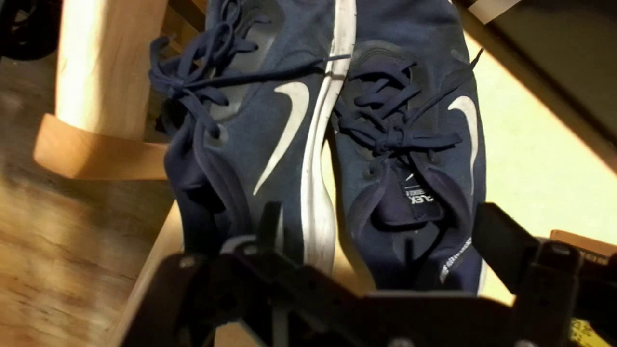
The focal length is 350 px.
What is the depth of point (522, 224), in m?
0.327
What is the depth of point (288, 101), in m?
0.203
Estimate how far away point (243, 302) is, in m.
0.116
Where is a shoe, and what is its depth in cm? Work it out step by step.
Pixel: (408, 124)
Edge pixels: (336, 146), (484, 146)
Apparent span = 484 - 336 = 148 px
True span: about 11.3 cm
Depth = focal length * true span / apparent span = 350 * 11.3 / 148 = 26.7 cm
